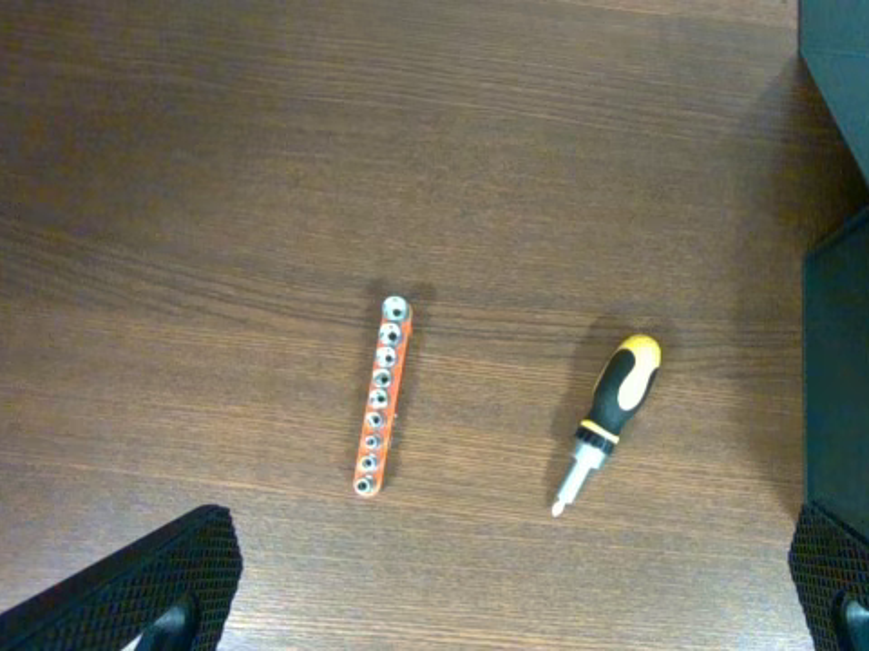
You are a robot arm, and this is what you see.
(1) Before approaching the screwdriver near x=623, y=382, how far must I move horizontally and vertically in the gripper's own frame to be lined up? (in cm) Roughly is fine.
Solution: right 6 cm; down 11 cm
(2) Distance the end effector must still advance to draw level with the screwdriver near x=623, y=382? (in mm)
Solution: about 225 mm
